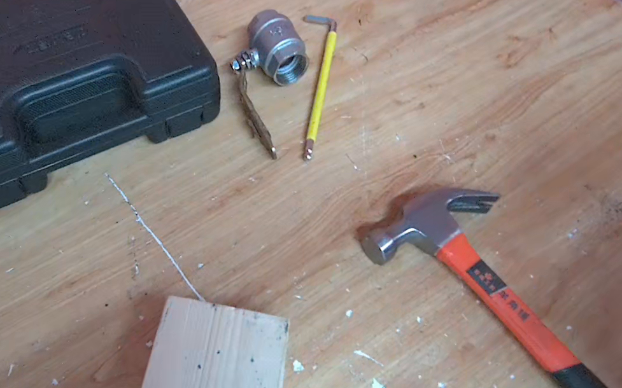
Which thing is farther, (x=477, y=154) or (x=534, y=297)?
(x=477, y=154)

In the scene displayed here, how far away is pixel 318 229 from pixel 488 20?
31.1cm

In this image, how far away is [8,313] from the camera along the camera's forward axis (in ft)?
0.90

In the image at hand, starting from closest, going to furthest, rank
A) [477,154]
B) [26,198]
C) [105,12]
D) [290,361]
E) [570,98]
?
[290,361] → [26,198] → [105,12] → [477,154] → [570,98]

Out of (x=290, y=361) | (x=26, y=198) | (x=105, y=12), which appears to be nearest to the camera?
(x=290, y=361)

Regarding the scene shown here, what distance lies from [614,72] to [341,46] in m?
0.26

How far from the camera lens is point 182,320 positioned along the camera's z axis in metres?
0.25

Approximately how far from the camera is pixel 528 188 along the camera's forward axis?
0.39m

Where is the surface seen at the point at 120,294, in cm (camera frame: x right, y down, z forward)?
(-13.9, 6.9, 29.2)

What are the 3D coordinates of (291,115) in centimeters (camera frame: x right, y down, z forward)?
(-2.1, -6.9, 40.1)

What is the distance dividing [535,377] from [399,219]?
0.403 feet

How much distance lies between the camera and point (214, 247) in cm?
32.2

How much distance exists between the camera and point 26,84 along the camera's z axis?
29.7cm

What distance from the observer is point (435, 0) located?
1.674ft

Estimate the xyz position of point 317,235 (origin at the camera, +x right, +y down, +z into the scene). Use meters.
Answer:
(0.002, 0.030, 0.339)

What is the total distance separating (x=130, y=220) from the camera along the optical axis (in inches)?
12.75

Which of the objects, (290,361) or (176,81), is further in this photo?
(176,81)

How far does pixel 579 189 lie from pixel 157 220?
338mm

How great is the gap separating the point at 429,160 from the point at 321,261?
13.2 centimetres

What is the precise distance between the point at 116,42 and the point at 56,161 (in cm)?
10.6

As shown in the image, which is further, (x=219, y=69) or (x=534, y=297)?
(x=219, y=69)

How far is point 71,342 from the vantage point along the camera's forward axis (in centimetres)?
27.1

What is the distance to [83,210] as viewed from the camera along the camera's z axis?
0.32 m
